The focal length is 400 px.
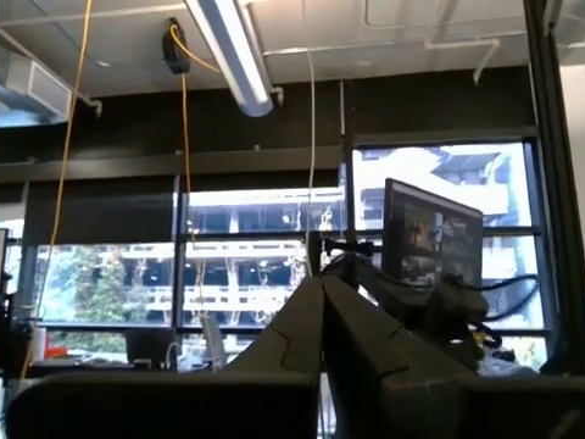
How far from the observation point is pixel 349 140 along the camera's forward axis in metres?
3.155

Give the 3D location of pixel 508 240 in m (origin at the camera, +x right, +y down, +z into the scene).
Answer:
(1.637, 0.162, 3.019)

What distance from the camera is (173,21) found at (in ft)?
8.729

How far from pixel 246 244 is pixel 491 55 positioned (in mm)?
2363

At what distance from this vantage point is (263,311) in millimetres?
3067

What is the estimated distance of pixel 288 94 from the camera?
128.97 inches

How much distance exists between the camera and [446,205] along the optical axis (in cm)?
121.7

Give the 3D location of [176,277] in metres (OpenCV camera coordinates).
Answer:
(-0.936, 0.465, 3.138)

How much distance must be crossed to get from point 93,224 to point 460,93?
3163 millimetres

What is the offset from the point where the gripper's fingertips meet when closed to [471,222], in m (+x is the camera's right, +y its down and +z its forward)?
(0.585, -0.010, 1.215)

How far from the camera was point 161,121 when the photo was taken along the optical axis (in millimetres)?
3313

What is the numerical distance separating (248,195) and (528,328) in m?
2.316

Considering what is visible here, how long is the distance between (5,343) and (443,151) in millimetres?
3090

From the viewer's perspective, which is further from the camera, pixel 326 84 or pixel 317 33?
pixel 326 84

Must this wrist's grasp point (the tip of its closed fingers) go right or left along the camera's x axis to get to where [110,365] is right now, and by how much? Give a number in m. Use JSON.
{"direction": "left", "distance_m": 0.918}

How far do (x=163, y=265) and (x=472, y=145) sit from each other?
8.616ft

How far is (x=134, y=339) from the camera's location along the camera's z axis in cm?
215.2

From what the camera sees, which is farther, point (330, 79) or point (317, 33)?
point (330, 79)

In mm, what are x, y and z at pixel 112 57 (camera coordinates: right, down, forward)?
(-1380, -1239, 2981)

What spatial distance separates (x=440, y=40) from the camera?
2.882 m

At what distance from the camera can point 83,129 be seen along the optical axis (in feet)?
10.984

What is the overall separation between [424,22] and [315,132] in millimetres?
1081

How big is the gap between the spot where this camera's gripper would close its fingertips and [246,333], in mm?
3083

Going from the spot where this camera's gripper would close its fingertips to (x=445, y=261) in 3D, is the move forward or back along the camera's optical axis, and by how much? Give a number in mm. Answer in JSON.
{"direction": "forward", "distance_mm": 1090}
